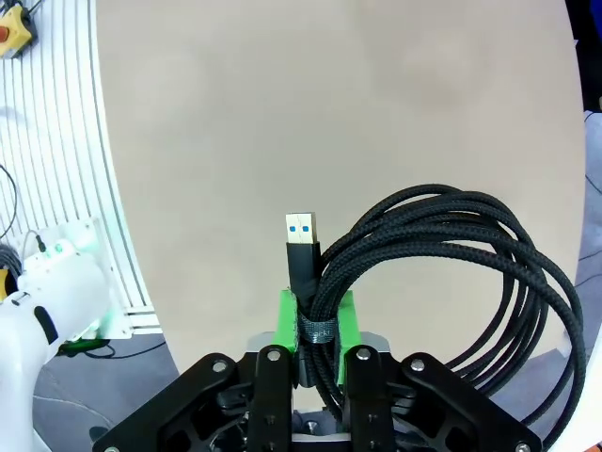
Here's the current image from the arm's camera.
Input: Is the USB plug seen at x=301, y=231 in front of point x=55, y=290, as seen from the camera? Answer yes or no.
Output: yes
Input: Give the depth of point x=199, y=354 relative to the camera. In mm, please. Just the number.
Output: 428
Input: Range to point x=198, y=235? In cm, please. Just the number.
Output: 37.6
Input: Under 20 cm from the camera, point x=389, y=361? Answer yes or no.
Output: yes
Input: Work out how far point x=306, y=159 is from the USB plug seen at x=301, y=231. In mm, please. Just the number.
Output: 231
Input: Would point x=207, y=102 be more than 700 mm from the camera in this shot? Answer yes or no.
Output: no
